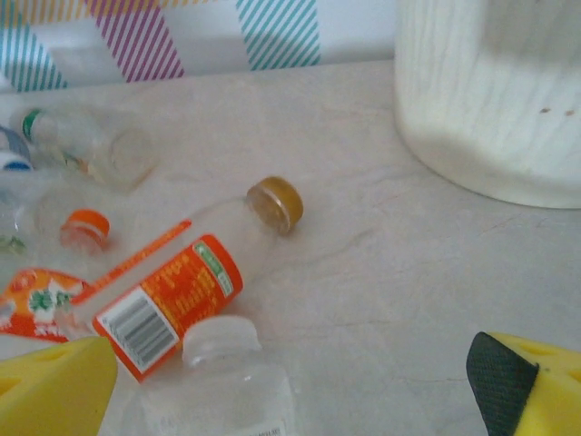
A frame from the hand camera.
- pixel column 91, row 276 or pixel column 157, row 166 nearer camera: pixel column 91, row 276
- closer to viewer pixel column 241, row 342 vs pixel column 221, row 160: pixel column 241, row 342
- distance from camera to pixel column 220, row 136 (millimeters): 358
